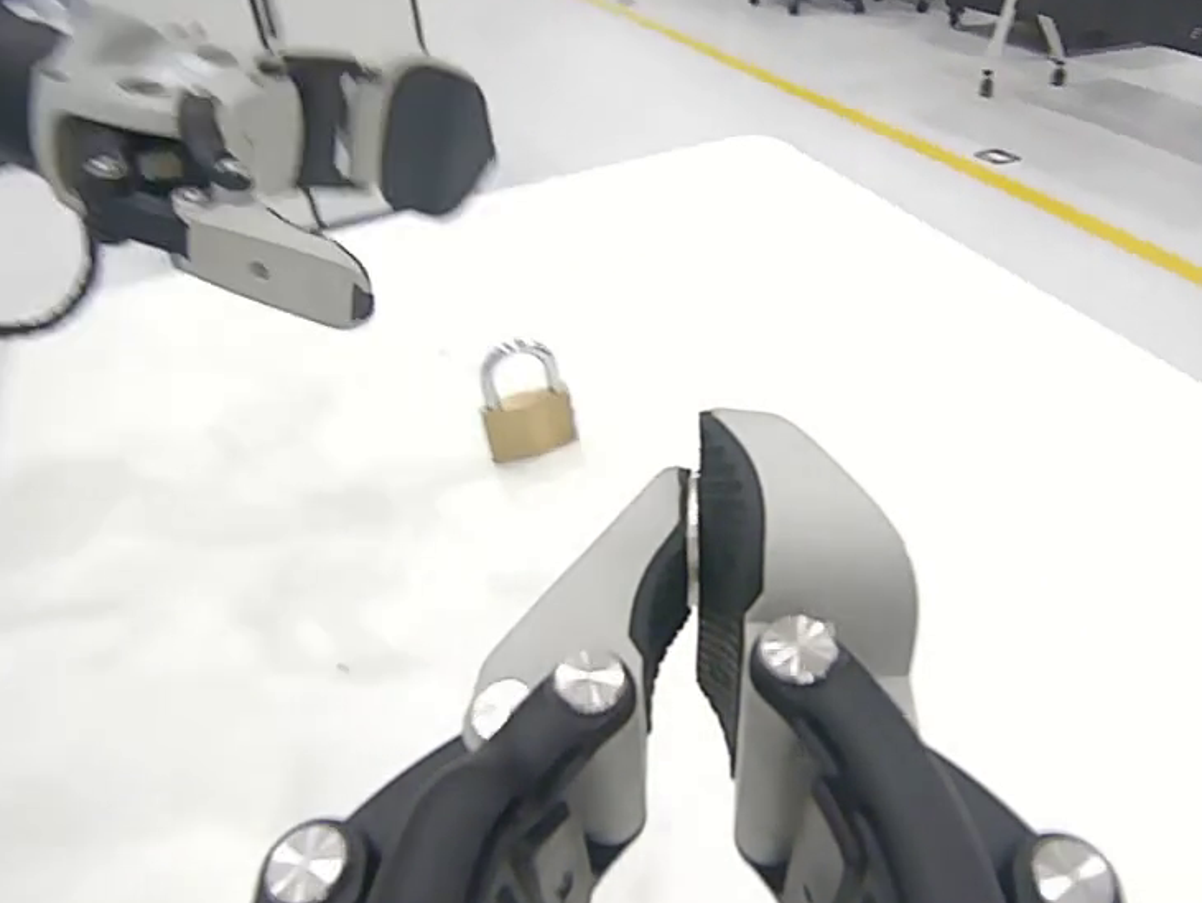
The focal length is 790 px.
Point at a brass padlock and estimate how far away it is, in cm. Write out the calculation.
Position in the image: (532, 422)
Opposite edges: (482, 409), (564, 388)
Size in pixels = sqrt((564 - 482)^2 + (409 - 388)^2) = 85 px
True size ≈ 4.0 cm
Distance = focal length * true size / size in pixels = 790 * 4.0 / 85 = 37.2 cm
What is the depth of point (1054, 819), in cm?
24.4
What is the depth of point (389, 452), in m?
0.406
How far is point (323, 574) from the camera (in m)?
0.346
